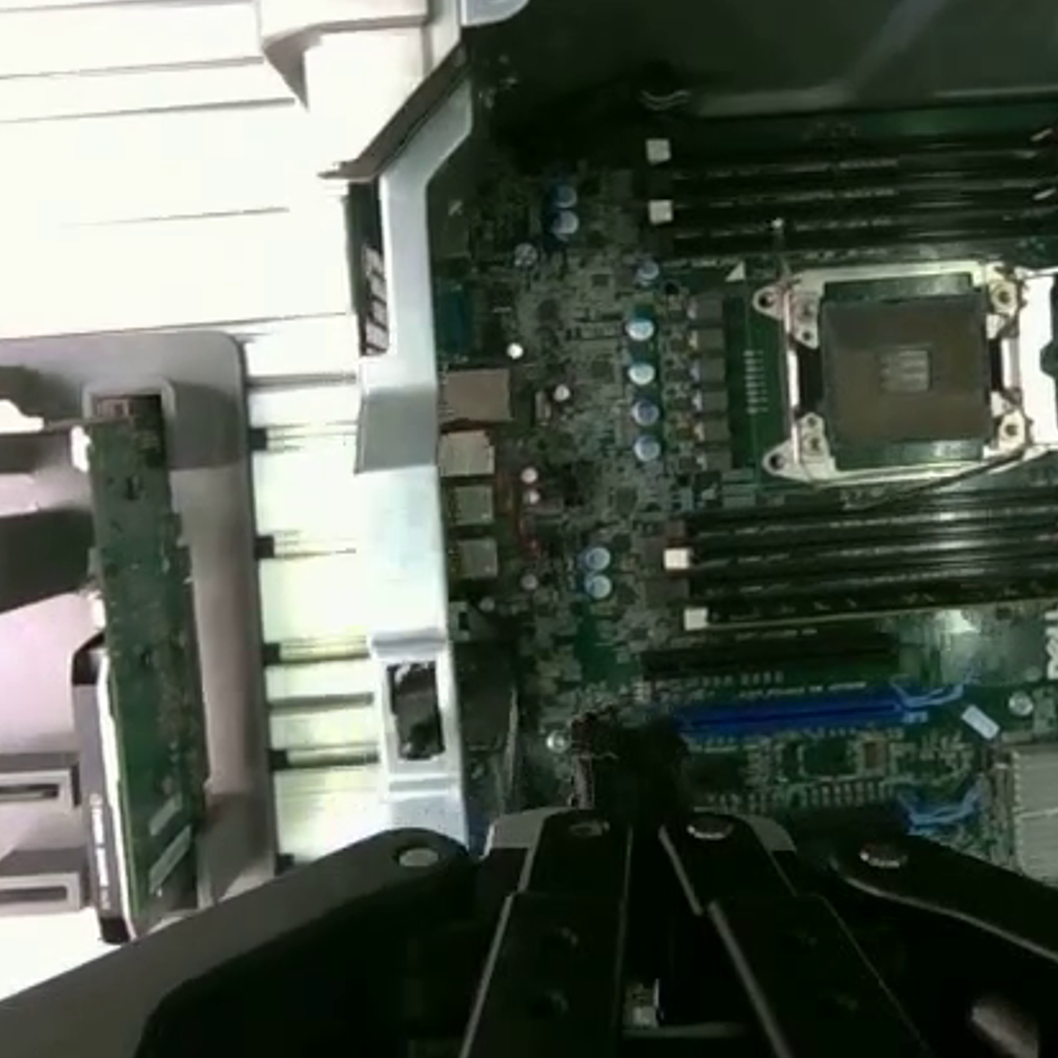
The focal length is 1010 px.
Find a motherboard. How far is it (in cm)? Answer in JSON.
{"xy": [869, 434], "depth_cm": 35.3}
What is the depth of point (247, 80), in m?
0.36
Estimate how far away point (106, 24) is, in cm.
36.4
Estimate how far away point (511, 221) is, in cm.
35.0
